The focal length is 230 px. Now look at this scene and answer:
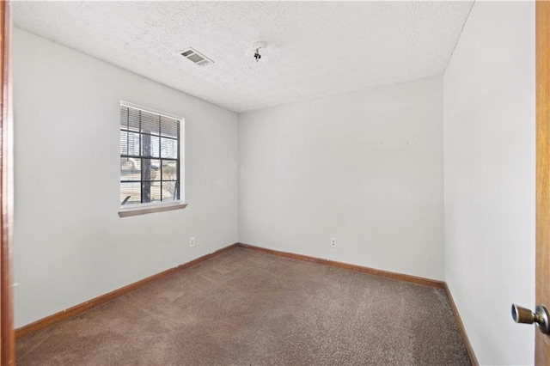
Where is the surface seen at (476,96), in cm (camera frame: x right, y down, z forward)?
(131, -56, 146)

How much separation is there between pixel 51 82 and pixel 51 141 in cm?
52

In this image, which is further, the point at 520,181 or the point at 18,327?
the point at 18,327

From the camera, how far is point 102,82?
2.33 metres

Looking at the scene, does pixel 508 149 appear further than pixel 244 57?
No

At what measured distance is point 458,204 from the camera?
198cm

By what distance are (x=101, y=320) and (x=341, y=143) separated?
11.0 feet

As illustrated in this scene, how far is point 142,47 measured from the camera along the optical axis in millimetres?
2070

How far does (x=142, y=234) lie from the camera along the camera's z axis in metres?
2.71

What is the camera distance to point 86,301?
2203mm

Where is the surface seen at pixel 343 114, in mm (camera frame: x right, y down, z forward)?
(984, -984, 3240)

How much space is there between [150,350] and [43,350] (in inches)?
31.5

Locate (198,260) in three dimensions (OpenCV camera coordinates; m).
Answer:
(-1.15, 1.18, 3.40)

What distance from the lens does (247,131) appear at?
4.11 m

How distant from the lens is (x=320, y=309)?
88.0 inches

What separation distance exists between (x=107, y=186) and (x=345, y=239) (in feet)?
9.83

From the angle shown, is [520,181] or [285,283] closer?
[520,181]

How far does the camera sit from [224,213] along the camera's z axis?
3936 millimetres

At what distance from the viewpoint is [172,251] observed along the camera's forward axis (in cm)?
305

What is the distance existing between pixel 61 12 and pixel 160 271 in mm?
2702

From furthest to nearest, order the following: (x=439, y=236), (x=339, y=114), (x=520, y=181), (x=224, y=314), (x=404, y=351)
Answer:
(x=339, y=114)
(x=439, y=236)
(x=224, y=314)
(x=404, y=351)
(x=520, y=181)

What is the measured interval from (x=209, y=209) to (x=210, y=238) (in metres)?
0.48

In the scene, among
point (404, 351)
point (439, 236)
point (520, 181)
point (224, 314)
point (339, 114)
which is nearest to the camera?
point (520, 181)
